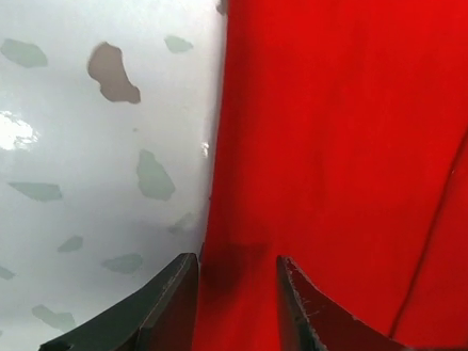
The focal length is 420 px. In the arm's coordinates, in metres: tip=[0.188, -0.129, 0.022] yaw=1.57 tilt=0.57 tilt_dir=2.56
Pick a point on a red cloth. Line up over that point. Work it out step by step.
Red cloth: at (404, 147)
Spot straight below the gripper: (227, 249)
Gap right in the image ~ 0.076 m
Gap up in the image ~ 0.034 m
Image right, in the arm's axes = (cos(yaw), sin(yaw)) = (cos(1.57), sin(1.57)) = (0.001, 1.000)
Image up, in the arm's axes = (-sin(yaw), cos(yaw)) = (-1.000, 0.001)
Move = gap right * image right + gap up * image up = 0.076 * (0.001, 1.000) + 0.034 * (-1.000, 0.001) = (-0.034, 0.076) m
Target = tip + move = (0.188, -0.129) + (-0.034, 0.076) = (0.154, -0.053) m
Distance to move = sqrt((-0.034)**2 + 0.076**2) = 0.083 m
Lined up before the move (within 0.02 m)? 0.083 >= 0.02, so no
